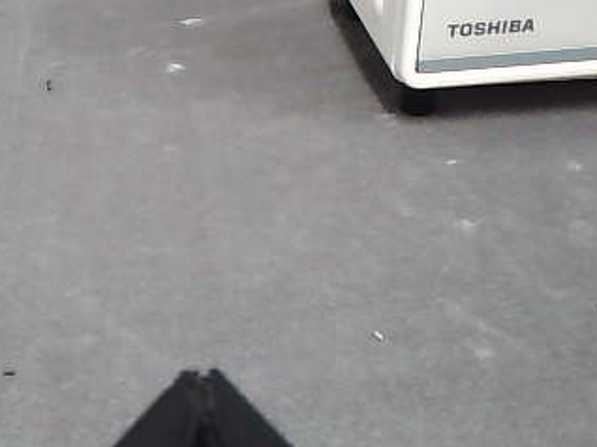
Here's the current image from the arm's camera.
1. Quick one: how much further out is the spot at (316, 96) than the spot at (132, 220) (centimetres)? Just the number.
10.5
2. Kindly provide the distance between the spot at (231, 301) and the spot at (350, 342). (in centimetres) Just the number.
4.9
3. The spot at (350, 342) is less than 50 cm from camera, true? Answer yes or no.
Yes.
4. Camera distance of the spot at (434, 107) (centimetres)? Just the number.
46.3
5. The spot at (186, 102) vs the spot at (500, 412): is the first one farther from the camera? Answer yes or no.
Yes.
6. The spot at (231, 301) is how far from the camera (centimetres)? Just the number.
32.6
